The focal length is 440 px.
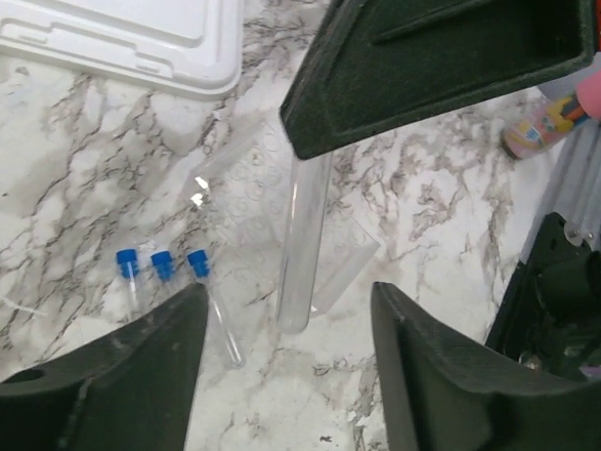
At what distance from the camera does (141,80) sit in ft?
1.08

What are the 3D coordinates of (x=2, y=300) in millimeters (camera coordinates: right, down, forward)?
(-172, 44, 257)

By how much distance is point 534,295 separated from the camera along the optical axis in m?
0.43

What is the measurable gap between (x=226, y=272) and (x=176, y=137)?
10.8 centimetres

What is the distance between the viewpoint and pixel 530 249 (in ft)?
1.53

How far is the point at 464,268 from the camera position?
1.371 ft

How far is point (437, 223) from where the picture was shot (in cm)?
42.1

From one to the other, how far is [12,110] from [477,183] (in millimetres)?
412

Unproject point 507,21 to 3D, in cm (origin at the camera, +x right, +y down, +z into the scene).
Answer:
(5.5, -5.5, 11.7)

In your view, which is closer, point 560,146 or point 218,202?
point 218,202

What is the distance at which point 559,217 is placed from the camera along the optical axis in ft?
1.62

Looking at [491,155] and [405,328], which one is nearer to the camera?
[405,328]

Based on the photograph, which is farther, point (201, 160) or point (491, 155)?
point (491, 155)

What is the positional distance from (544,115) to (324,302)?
315 millimetres

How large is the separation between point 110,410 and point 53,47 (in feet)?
1.01

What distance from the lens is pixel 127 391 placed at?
0.08m

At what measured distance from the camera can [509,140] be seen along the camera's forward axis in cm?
49.1

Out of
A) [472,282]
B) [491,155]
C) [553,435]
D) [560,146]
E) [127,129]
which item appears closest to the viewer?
[553,435]

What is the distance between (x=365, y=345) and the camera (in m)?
0.35

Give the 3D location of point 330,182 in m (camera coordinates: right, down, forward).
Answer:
(0.026, -0.036, 0.380)

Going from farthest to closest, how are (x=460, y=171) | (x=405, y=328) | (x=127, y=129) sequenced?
(x=460, y=171) → (x=127, y=129) → (x=405, y=328)

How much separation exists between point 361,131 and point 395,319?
0.05 meters

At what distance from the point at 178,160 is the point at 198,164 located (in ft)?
0.05
